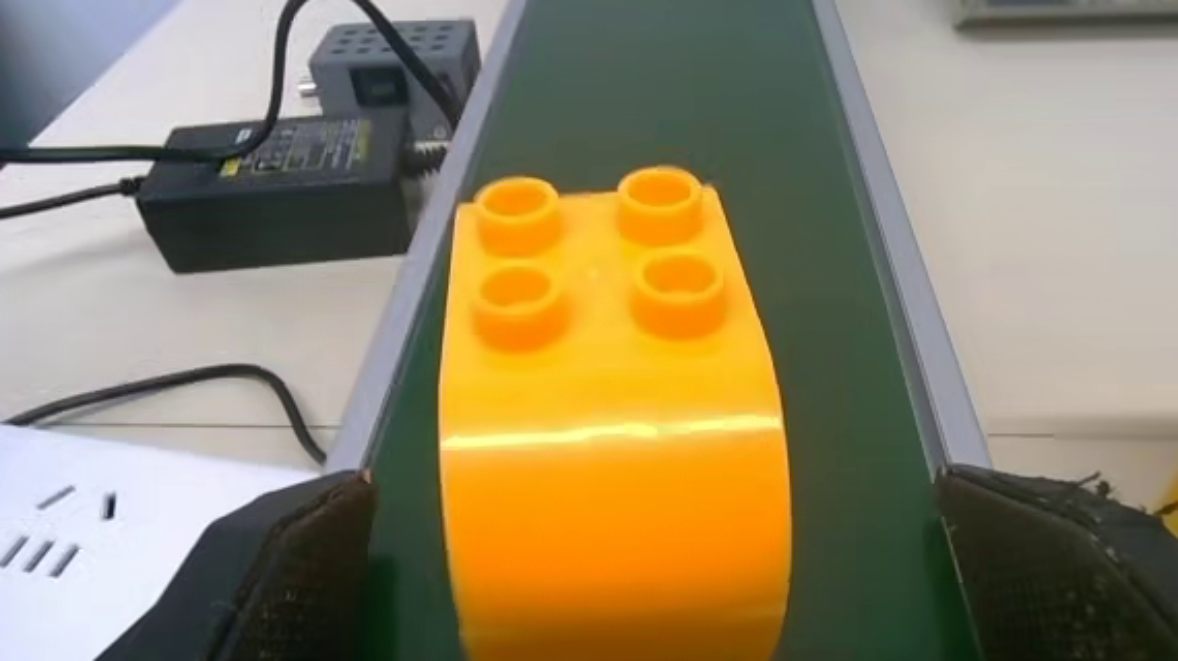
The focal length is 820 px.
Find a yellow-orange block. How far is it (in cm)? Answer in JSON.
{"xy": [616, 449], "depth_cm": 7.4}
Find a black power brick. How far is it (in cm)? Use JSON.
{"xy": [280, 193], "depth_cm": 25.9}
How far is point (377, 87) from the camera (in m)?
0.315
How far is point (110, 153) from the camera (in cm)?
25.6
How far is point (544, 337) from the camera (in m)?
0.079
